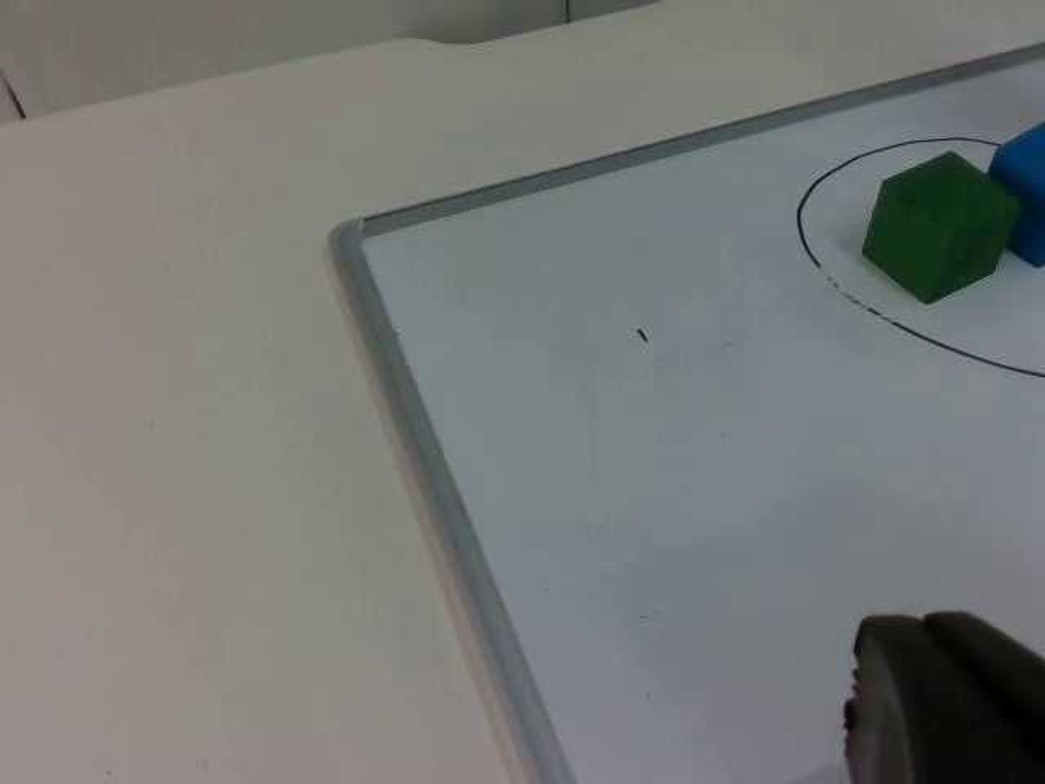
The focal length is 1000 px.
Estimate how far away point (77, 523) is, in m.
0.460
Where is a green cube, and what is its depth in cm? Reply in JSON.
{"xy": [941, 221], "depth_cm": 49.9}
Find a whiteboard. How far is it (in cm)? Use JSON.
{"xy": [715, 449], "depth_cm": 47.5}
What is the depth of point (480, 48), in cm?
72.2
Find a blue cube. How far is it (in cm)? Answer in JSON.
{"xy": [1018, 167], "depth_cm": 52.5}
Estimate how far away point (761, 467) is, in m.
0.467
